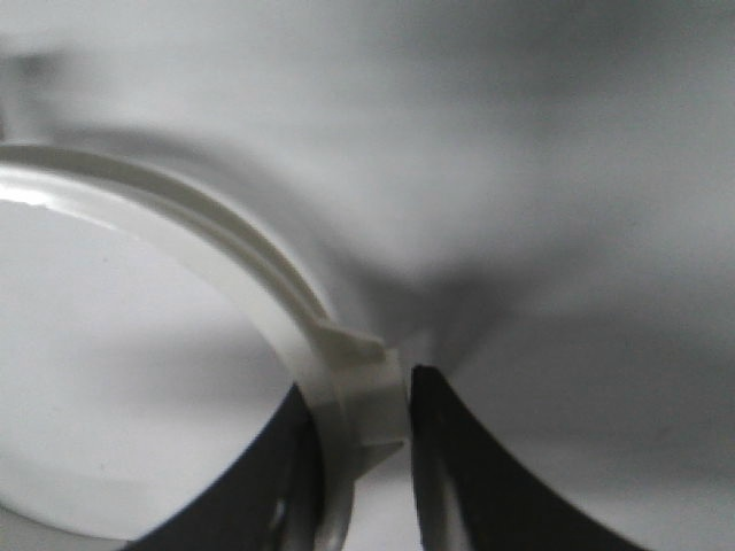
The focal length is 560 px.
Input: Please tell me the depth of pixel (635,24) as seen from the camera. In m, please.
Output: Its depth is about 0.103 metres.
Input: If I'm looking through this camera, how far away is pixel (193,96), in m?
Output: The camera is 0.112 metres from pixel (193,96).
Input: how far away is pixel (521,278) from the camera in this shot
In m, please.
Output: Depth: 0.121 metres.
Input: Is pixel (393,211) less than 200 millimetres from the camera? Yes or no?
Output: yes
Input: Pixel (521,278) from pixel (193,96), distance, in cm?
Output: Straight line: 7.7 centimetres.
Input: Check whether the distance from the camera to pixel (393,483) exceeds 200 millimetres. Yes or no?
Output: no
